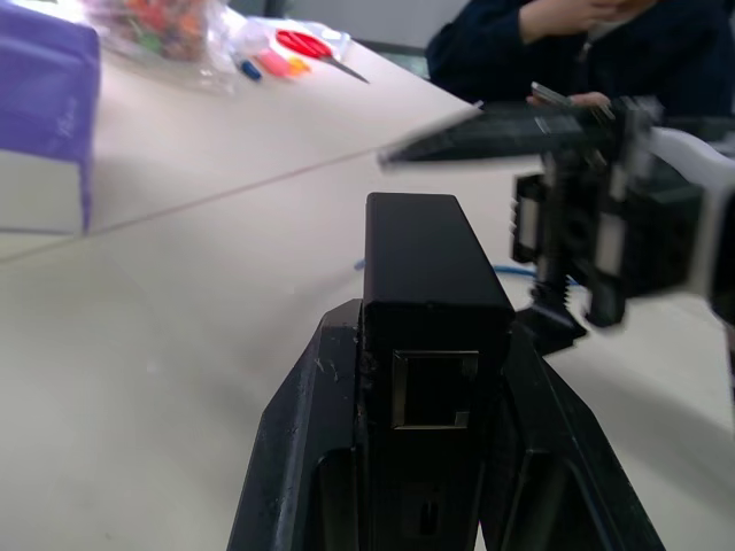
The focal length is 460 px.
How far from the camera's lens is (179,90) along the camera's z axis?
40.1 centimetres

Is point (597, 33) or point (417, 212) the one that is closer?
point (417, 212)

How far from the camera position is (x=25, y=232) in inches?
8.83

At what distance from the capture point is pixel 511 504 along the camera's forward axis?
0.205ft

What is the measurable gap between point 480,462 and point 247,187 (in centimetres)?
28.5

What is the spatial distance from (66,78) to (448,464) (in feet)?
0.837

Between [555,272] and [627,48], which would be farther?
[627,48]

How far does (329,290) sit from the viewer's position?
267 millimetres

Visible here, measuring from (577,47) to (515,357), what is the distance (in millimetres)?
962

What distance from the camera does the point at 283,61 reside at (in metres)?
0.508

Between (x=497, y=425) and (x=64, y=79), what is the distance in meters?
0.257

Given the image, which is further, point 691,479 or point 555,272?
point 691,479

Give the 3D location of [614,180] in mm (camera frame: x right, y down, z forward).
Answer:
(77, -30, 139)

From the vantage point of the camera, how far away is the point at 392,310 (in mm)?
62

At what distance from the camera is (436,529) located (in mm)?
76

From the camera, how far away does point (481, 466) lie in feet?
0.234

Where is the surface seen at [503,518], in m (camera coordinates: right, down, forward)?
(0.020, 0.034, 0.064)

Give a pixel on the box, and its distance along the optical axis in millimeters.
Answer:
(426, 264), 73 millimeters
